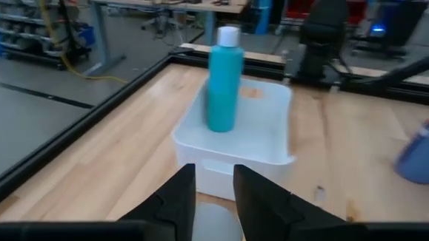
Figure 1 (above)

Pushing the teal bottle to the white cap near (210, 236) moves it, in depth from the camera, closer
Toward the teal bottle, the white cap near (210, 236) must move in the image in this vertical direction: up.
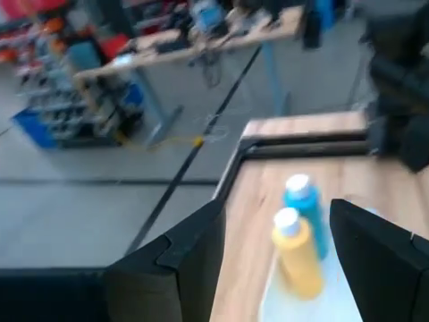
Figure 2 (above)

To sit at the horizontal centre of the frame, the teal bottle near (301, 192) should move left.
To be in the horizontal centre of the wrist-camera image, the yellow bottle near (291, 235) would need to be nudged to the left.
